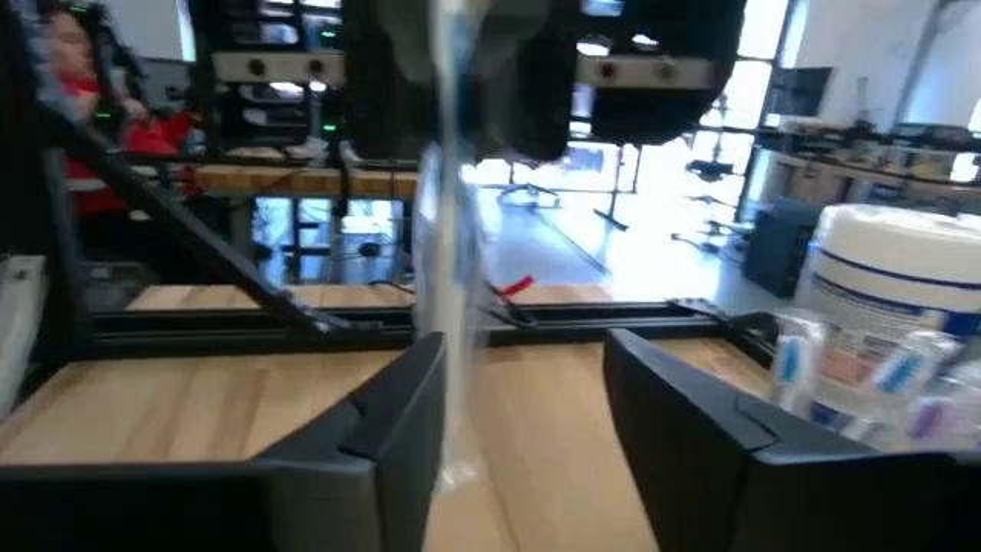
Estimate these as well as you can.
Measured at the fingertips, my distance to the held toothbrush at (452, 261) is 4.7 centimetres.
